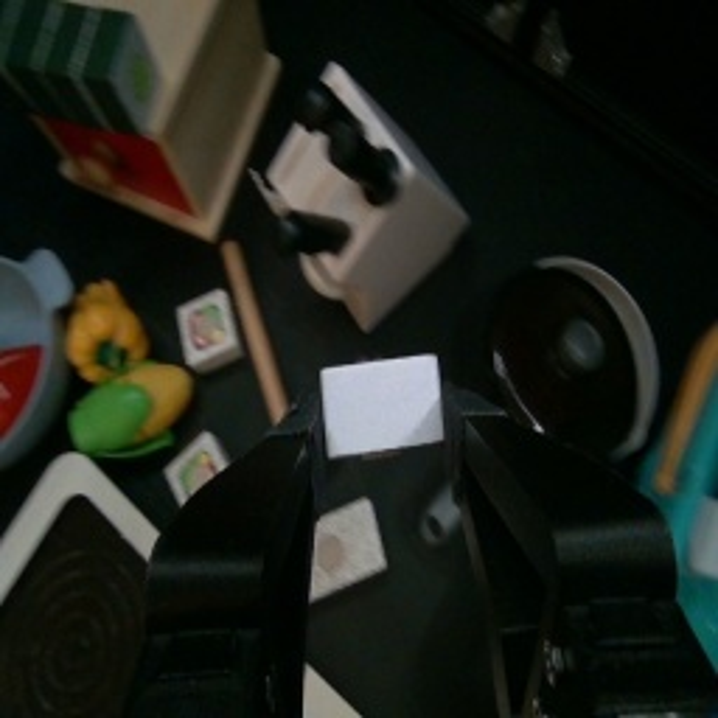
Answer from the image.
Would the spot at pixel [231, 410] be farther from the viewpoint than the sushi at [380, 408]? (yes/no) Yes.
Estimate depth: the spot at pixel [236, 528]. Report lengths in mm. 77mm.
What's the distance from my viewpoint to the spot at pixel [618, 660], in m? 0.066m.
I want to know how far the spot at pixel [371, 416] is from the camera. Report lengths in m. 0.135m.
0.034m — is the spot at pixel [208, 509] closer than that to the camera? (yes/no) No.
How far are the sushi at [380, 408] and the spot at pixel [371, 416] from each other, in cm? 0.3cm.
